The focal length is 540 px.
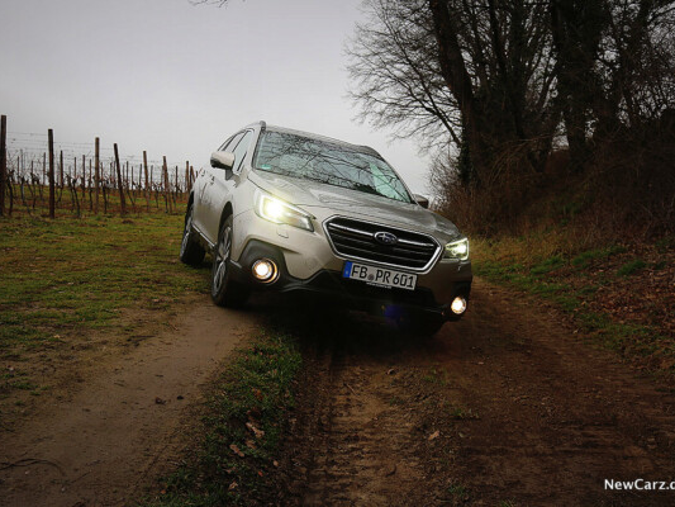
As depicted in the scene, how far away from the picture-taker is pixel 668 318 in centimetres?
616

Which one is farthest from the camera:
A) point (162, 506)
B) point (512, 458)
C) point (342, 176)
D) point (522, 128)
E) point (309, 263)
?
point (522, 128)

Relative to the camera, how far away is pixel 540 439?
11.3 feet

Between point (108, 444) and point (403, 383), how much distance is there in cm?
236

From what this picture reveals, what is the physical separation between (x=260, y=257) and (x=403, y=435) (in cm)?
192

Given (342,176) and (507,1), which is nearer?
(342,176)

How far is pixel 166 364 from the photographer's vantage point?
151 inches

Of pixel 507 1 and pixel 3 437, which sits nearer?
pixel 3 437

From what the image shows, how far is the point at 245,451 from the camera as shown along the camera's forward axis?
113 inches

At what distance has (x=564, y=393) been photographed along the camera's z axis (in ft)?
14.3

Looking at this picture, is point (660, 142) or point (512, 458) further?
point (660, 142)

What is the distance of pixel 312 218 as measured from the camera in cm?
452

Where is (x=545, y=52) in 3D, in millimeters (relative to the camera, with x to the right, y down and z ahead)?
(5956, -5762, 15561)

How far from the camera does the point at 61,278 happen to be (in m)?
6.49

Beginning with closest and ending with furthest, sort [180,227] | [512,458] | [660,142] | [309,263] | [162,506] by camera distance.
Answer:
[162,506] < [512,458] < [309,263] < [660,142] < [180,227]

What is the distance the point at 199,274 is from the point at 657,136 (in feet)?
26.3

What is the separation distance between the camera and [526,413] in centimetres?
386

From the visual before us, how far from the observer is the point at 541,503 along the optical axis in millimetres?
2690

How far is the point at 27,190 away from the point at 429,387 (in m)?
35.8

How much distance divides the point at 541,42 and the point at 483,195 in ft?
14.7

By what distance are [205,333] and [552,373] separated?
3.13 m

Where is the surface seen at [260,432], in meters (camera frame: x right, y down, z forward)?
(-0.45, 1.05, 3.12)

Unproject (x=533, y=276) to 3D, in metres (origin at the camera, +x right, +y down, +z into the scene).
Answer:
(3.56, 0.43, 9.84)
